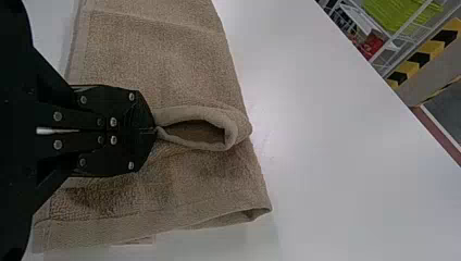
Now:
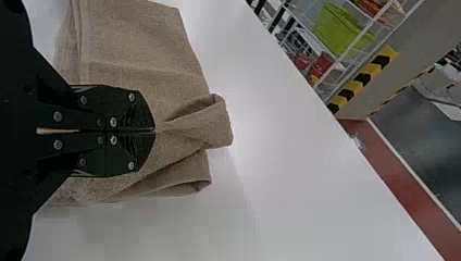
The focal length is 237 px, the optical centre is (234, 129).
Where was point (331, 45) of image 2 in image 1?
[384, 20]
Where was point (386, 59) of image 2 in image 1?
[452, 34]
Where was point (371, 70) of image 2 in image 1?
[431, 48]
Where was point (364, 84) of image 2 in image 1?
[421, 65]
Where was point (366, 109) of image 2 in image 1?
[421, 94]
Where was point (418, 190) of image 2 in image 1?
out of view
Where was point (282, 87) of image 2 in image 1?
[338, 67]
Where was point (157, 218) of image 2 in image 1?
[199, 229]
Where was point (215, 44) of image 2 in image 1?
[260, 17]
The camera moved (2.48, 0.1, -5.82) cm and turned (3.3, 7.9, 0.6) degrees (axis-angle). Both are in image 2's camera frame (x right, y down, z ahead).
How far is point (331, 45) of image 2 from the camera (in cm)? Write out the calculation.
Match in image 1: (384, 20)
Lens distortion: small
With the camera's turn undone = (384, 20) rotated by (-3.3, -7.9, -0.6) degrees = (338, 42)
Parallax in x = 338 - 331 = 7 px, too small to triangulate
Depth by eye: about 153.2 cm
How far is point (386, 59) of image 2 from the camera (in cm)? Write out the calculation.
Match in image 1: (452, 34)
Lens distortion: small
With the camera's turn undone = (452, 34) rotated by (-3.3, -7.9, -0.6) degrees = (394, 57)
Parallax in x = 394 - 386 = 8 px, too small to triangulate
Depth by eye: about 187.9 cm
